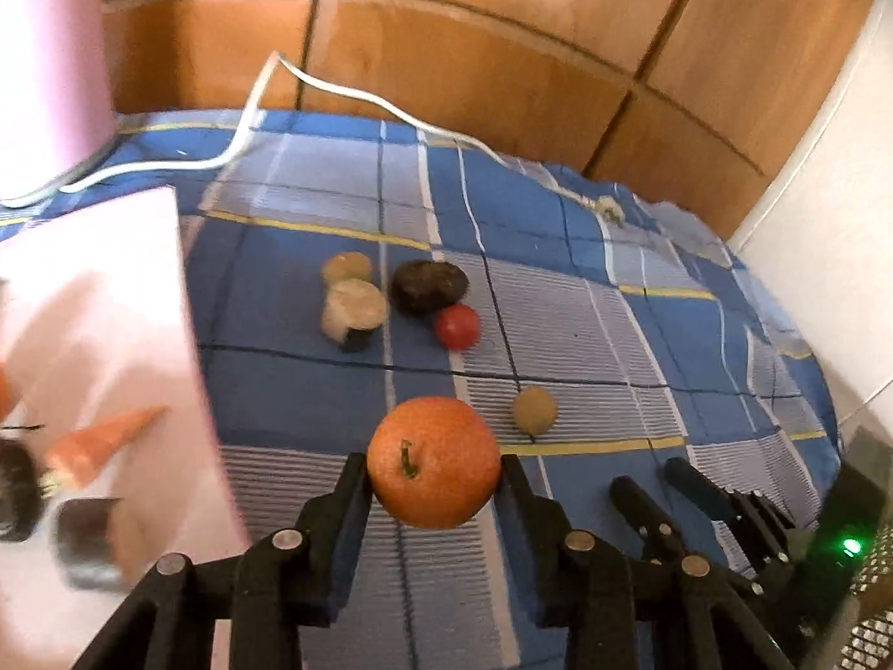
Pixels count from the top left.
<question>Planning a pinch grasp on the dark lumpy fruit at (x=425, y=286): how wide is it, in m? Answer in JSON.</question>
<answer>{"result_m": 0.045}</answer>
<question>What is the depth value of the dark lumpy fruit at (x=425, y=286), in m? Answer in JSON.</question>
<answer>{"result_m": 0.223}</answer>
